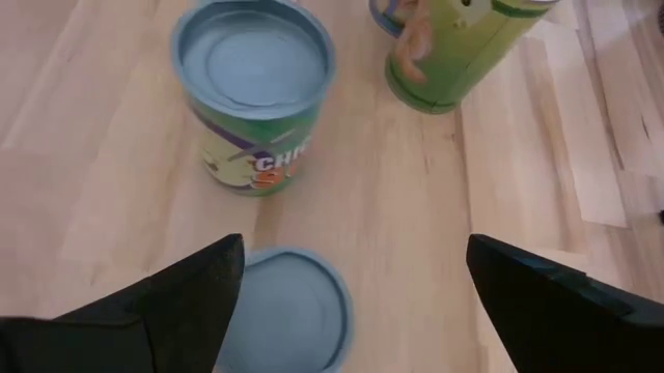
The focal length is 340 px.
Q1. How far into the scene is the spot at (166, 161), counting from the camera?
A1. Around 19.0 cm.

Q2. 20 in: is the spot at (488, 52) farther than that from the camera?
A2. No

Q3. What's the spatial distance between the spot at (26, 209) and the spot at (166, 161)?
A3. Around 6.8 cm.

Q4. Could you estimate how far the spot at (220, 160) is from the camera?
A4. 15.8 cm.

